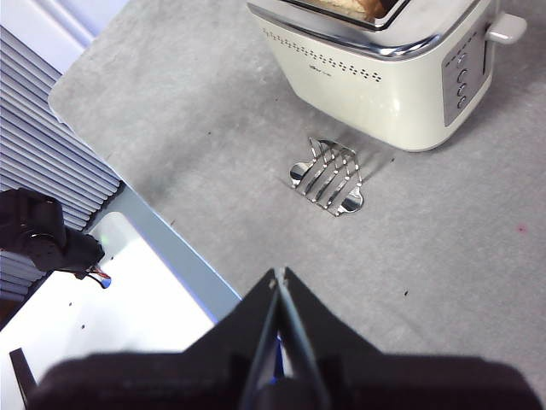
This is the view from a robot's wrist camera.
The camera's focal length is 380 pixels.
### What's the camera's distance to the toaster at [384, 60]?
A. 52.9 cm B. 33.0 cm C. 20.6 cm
B

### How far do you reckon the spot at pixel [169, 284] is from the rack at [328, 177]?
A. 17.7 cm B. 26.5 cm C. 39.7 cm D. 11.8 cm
B

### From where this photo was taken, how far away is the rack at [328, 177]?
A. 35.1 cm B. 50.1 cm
B

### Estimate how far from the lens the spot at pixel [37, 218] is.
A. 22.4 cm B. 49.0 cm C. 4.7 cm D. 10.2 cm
B

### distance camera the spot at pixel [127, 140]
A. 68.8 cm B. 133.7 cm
A

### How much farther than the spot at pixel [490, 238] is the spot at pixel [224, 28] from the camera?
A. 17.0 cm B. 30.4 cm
B

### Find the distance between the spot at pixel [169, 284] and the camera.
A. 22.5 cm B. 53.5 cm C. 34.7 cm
B

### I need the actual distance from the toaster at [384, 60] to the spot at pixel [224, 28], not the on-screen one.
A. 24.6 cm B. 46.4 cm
B

